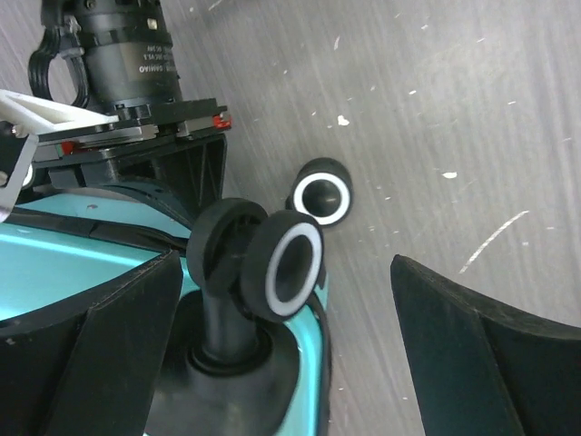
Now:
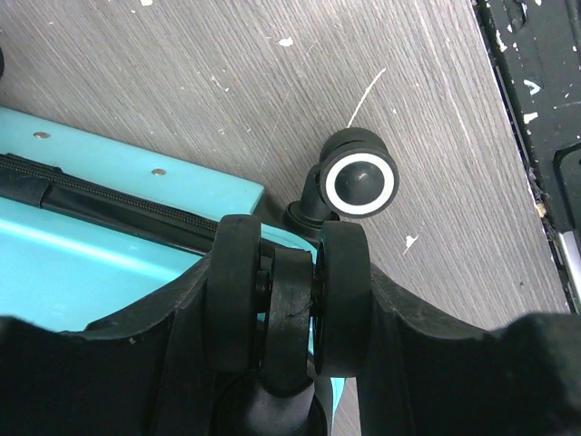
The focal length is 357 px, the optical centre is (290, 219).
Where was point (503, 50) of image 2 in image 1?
out of view
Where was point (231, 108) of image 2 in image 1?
[386, 212]
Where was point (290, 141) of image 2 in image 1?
[429, 248]
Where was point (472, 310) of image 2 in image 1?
hidden
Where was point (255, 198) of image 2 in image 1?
hidden
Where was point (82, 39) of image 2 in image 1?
[277, 136]
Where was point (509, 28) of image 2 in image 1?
out of view
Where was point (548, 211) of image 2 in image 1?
out of view
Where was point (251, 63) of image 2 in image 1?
[415, 183]
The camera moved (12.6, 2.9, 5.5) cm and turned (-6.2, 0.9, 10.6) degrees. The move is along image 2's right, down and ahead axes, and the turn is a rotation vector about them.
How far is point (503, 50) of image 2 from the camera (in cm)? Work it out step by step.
Match in image 1: out of view, so can't triangulate
Estimated depth ~ 23.3 cm
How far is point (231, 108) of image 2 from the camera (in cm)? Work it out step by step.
Match in image 1: (386, 212)
Lens distortion: small
With the camera's turn undone = (386, 212) rotated by (6.2, -0.9, -10.6) degrees = (375, 156)
Shift in x = 375 - 231 = 144 px
Pixels from centre = 375 - 290 = 85 px
Depth = (focal length * move right - pixels from centre * move ahead) / shift = (357 * 12.6 - 85 * 5.5) / 144 = (4498.2 - 467.5) / 144 = 4030.7 / 144 = 28.0 cm
